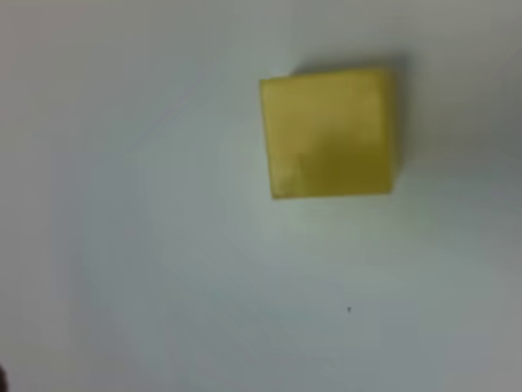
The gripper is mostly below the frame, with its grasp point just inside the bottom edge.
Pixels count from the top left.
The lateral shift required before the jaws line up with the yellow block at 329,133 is 2 centimeters to the right.
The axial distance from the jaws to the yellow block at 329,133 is 13 centimeters.
